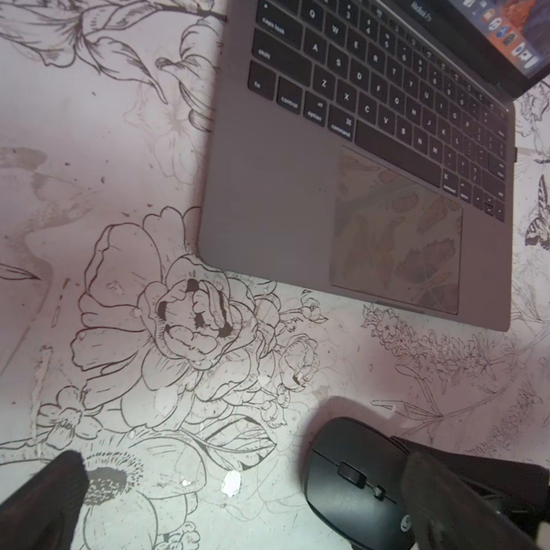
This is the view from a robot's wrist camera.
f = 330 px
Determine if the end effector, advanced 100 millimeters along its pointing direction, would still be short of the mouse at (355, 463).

No

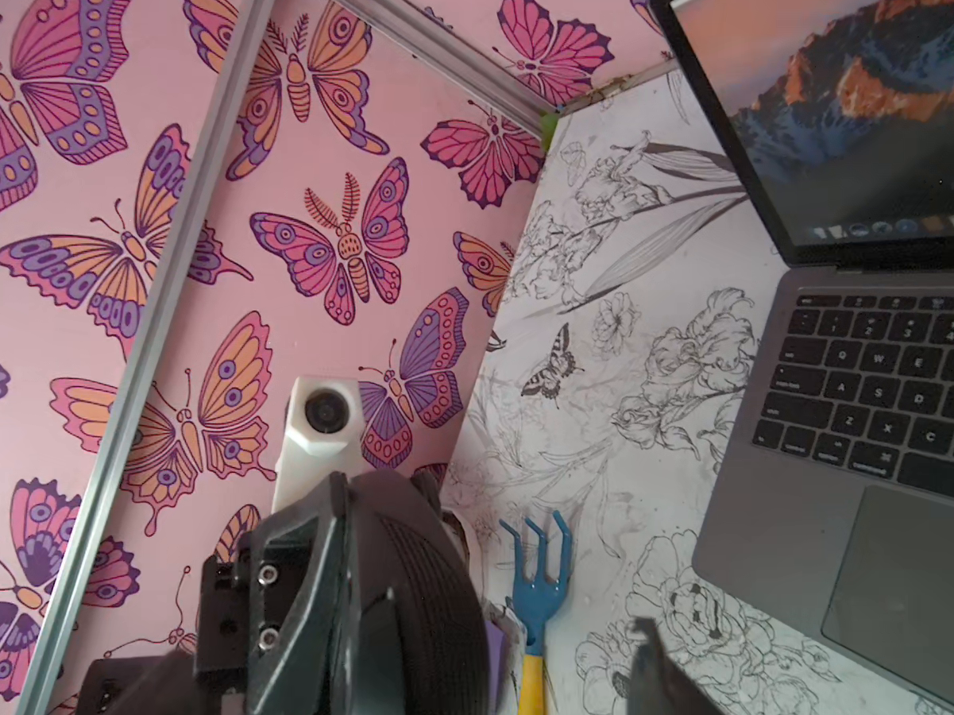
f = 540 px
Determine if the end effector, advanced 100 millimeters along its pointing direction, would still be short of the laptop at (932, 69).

Yes

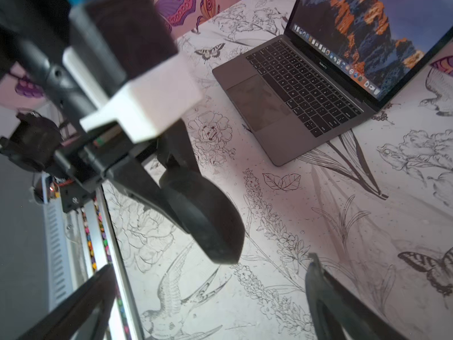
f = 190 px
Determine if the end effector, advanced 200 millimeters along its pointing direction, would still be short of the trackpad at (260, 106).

Yes

